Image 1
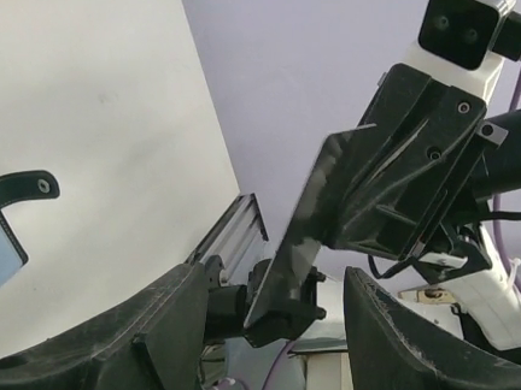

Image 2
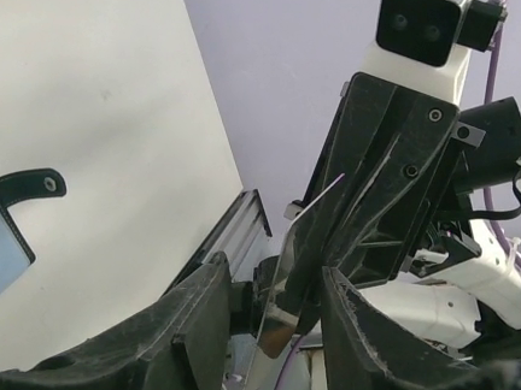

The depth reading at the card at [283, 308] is 19.7 cm.
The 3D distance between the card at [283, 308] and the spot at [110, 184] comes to 29.8 cm.
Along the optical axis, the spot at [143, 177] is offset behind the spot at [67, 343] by 14.8 cm.
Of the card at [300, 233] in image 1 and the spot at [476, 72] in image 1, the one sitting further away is the spot at [476, 72] in image 1.
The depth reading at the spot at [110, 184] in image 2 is 44.9 cm.
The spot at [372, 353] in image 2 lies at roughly 7.6 cm from the camera.
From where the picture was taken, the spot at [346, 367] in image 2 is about 8.1 cm away.
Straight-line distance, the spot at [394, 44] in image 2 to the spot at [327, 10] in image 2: 47.1 cm.
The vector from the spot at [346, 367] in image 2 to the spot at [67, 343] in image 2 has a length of 33.1 cm.
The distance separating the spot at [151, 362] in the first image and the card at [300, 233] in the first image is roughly 13.0 cm.
